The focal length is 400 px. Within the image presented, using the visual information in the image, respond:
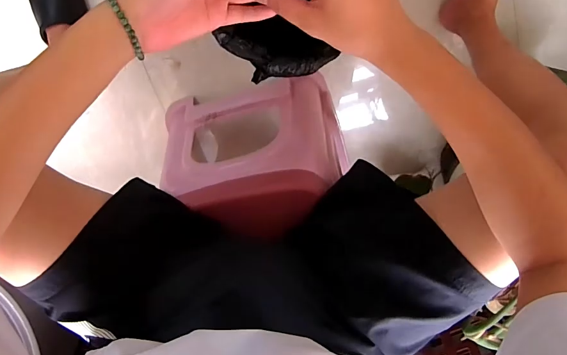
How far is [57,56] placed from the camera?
0.26 m

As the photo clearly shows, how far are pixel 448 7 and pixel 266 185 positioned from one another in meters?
0.51

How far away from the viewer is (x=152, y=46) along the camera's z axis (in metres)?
0.29

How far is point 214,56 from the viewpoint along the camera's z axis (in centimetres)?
73.1

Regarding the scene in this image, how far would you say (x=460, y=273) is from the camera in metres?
0.38

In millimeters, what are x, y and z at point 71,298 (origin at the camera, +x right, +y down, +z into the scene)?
(-220, 138, 364)

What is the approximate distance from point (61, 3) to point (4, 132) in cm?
49.3

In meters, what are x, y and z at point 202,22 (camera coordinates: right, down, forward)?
(-0.067, -0.130, 0.310)

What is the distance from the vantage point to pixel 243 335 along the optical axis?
35.1cm

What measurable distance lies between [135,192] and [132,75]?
37.1 centimetres

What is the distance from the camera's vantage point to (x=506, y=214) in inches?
11.69

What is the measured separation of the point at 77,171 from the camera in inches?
35.39

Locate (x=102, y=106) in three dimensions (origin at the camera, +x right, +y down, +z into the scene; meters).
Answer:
(-0.386, -0.145, 0.768)

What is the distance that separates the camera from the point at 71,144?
83.8 centimetres

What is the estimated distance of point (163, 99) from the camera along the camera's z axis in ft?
2.52
